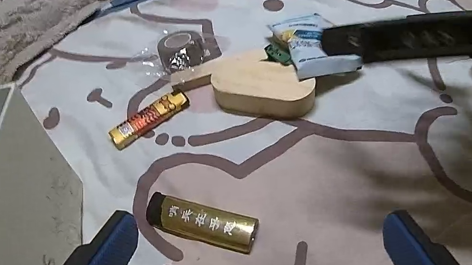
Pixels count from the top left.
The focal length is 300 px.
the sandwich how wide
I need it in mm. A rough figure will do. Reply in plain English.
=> I can't answer that: there isn't a sandwich in the photo.
At which pixel can you see a white box, and how far away, in mm?
=> x=26, y=184, 131 millimetres
Give the pixel coordinates of a gold tube.
=> x=202, y=223
